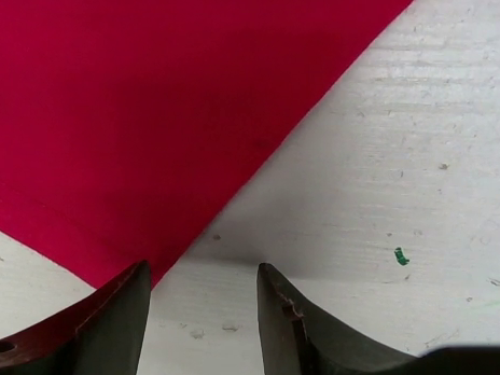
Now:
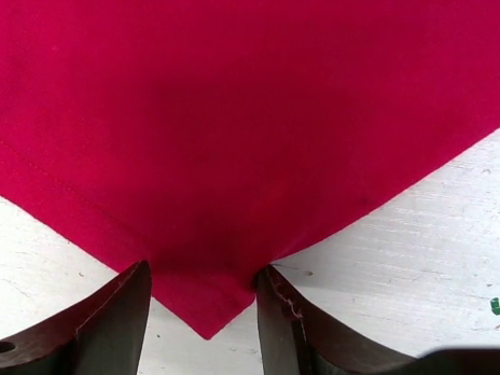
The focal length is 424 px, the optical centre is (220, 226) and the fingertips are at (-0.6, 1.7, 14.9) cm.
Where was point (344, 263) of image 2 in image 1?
[252, 225]
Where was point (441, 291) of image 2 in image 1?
[346, 245]
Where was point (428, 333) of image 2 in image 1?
[344, 291]
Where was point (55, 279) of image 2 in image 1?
out of view
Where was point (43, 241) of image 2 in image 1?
out of view
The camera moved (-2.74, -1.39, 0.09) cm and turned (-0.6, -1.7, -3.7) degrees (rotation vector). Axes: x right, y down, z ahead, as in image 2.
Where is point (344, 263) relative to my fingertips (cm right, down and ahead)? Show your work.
In image 1: (252, 225)
Lens distortion: small
Without the rotation = (252, 225) rotated by (0.6, 1.7, 3.7) degrees = (265, 223)
Shift in x = 265 - 344 = -79 px
Pixels from centre = 265 - 220 = 45 px
Depth = (focal length * move right - pixels from centre * move ahead) / shift = (424 * (-2.74) - 45 * 0.09) / (-79) = (-1161.76 - 4.05) / (-79) = -1165.81 / (-79) = 14.8 cm
Right of the camera = (x - centre x) * depth / focal length = (344 - 220) * 14.8 / 424 = 4.3 cm
Down from the camera = (y - centre y) * depth / focal length = (263 - 226) * 14.8 / 424 = 1.3 cm
From the fingertips = (right, down, depth) - fingertips = (4.3, 1.3, 14.8) - (-0.6, 1.7, 14.9) = (4.9, -0.4, -0.1) cm
Would the fingertips close on that exact spot? maybe
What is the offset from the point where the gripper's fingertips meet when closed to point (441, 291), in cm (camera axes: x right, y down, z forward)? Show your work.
In image 1: (346, 245)
Lens distortion: small
Without the rotation = (346, 245) rotated by (0.6, 1.7, 3.7) degrees = (358, 249)
Shift in x = 358 - 441 = -83 px
Pixels from centre = 358 - 220 = 138 px
Depth = (focal length * move right - pixels from centre * move ahead) / shift = (424 * (-2.74) - 138 * 0.09) / (-83) = (-1161.76 - 12.42) / (-83) = -1174.18 / (-83) = 14.1 cm
Right of the camera = (x - centre x) * depth / focal length = (441 - 220) * 14.1 / 424 = 7.3 cm
Down from the camera = (y - centre y) * depth / focal length = (291 - 226) * 14.1 / 424 = 2.2 cm
From the fingertips = (right, down, depth) - fingertips = (7.3, 2.2, 14.1) - (-0.6, 1.7, 14.9) = (7.9, 0.5, -0.8) cm
Would the fingertips close on that exact spot? no
